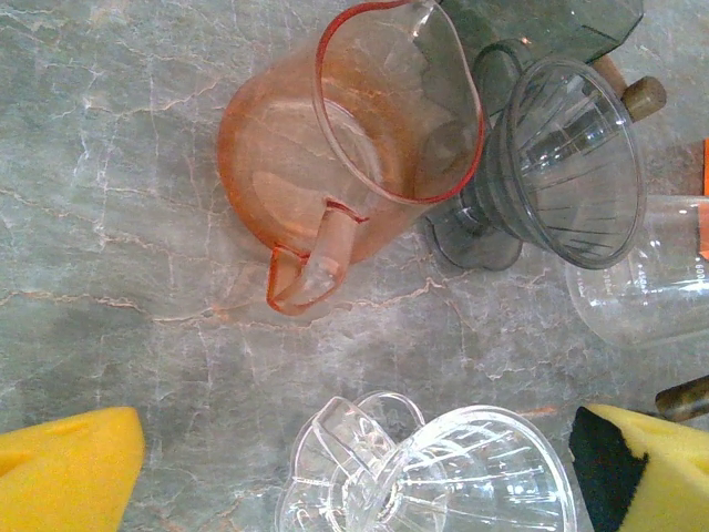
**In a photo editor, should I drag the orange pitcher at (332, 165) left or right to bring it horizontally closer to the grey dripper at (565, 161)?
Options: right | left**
right

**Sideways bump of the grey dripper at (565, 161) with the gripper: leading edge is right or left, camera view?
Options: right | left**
right

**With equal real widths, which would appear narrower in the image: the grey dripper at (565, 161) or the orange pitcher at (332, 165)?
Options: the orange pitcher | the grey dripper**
the grey dripper

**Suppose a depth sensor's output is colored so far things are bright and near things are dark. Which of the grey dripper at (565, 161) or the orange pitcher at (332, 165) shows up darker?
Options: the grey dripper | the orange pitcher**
the orange pitcher

